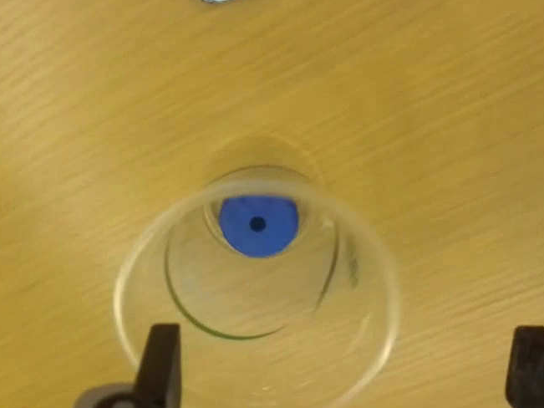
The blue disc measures 3.7 centimetres across.
